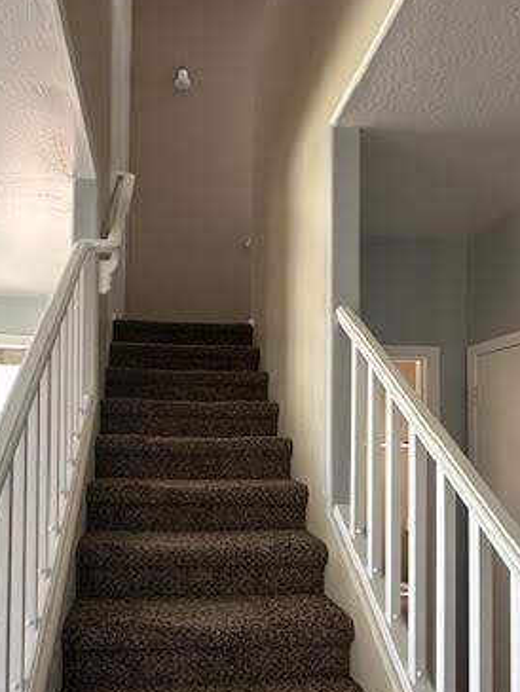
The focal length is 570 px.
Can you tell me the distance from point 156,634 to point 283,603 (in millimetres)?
470

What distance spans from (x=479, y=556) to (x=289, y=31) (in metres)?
2.64

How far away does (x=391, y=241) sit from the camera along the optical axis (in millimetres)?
3309

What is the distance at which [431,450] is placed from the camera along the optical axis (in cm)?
149

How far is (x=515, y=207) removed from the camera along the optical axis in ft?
9.71

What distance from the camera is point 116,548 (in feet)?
6.23

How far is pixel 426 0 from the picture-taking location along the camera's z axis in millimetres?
1613

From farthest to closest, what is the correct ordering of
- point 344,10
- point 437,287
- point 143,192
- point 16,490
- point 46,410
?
point 143,192 > point 437,287 > point 344,10 > point 46,410 > point 16,490

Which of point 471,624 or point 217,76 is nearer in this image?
point 471,624

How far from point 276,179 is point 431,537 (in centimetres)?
207

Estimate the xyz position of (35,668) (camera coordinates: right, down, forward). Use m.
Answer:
(-0.56, 0.81, 1.29)

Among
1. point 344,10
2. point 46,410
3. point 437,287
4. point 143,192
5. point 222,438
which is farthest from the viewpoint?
point 143,192

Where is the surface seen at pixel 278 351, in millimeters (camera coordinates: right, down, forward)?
(83, 49, 3030)

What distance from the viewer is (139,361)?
340 cm

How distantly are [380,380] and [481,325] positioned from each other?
1562 millimetres

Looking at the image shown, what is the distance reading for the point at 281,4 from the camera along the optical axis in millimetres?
3247

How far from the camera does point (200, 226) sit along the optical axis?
4963 millimetres

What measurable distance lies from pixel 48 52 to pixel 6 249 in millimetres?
1994

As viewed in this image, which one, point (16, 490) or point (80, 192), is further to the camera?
point (80, 192)

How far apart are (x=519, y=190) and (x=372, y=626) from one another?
6.70 ft

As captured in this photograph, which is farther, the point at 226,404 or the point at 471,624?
the point at 226,404

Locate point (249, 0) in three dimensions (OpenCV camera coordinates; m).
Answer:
(-0.13, -2.88, 5.41)

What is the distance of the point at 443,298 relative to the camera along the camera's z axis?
3294 mm
